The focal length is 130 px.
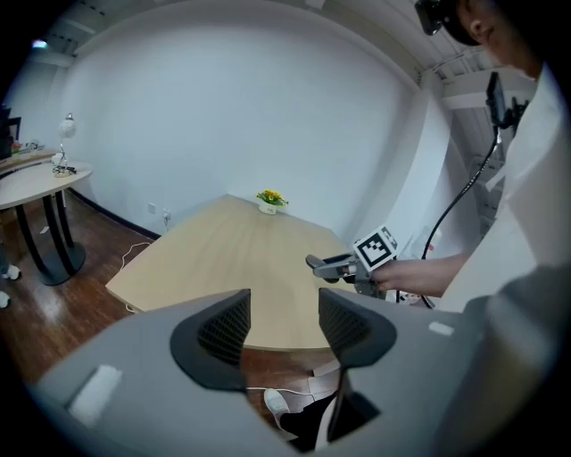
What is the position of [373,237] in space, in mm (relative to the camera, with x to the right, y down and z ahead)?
(173, 21, 241)

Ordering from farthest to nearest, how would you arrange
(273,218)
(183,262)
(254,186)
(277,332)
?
(254,186), (273,218), (183,262), (277,332)

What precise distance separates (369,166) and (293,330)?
140.8 centimetres

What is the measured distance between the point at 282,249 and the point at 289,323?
0.350 metres

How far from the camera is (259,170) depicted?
101.1cm

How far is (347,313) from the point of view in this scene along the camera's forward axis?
0.062 meters

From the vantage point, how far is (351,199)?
1.210 meters

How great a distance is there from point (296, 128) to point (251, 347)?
125.3cm

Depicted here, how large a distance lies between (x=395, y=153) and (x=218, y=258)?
68.26 inches

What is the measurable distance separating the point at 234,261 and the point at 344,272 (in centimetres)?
34.1

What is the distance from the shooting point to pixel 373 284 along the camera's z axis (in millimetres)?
254

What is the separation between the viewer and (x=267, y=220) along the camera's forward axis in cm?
87.1

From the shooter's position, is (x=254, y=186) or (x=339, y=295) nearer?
(x=339, y=295)

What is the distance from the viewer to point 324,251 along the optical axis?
0.769 metres

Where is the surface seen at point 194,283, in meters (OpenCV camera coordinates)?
(-0.234, 0.143, 0.292)

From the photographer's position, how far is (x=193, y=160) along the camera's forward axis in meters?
0.897

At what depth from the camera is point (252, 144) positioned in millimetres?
923

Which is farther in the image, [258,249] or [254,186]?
[254,186]

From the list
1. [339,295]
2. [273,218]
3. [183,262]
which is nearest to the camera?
[339,295]

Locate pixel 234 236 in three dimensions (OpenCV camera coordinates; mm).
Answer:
(-226, 37, 558)

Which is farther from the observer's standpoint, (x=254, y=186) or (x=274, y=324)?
(x=254, y=186)

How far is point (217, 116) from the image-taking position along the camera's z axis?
0.794 m

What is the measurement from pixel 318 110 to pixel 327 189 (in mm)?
680
